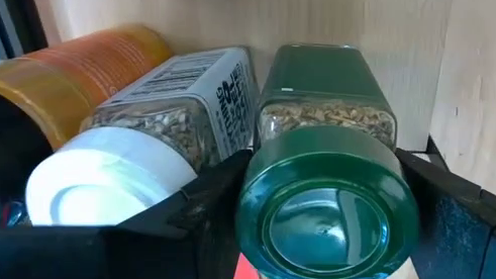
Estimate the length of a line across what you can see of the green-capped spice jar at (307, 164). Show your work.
True span ≈ 3.4 cm
Edge pixels: (251, 164), (399, 164)
Span in pixels = 399 - 251 = 148 px
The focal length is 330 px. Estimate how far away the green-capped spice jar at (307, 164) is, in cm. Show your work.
Distance = focal length · true span / span in pixels = 330 · 3.4 / 148 = 7.6 cm
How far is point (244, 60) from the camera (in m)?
0.16
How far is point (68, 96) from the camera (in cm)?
10.4
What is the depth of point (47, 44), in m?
0.23
